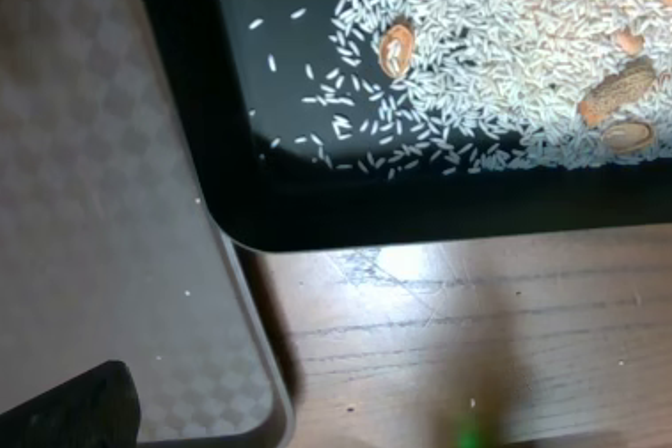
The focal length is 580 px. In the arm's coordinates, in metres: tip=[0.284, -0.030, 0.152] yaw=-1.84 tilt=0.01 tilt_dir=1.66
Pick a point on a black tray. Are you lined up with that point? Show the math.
Black tray: pixel (289, 206)
Going straight down, the gripper lands at: (421, 125)
Offset right in the picture ≈ -0.058 m
Offset up in the picture ≈ -0.036 m
Picture right, in the arm's axes = (cos(yaw), sin(yaw)) = (cos(-1.84), sin(-1.84)) = (-0.266, -0.964)
Picture up, in the arm's axes = (-sin(yaw), cos(yaw)) = (0.964, -0.266)
Move = offset right · picture right + offset up · picture up = -0.058 · (-0.266, -0.964) + (-0.036) · (0.964, -0.266) = (-0.019, 0.065) m
New position = tip + move = (0.284, -0.030) + (-0.019, 0.065) = (0.265, 0.035) m
Distance to move = √((-0.019)² + 0.065²) = 0.068 m
Lined up (within 0.02 m)? 0.068 ≥ 0.02, so no
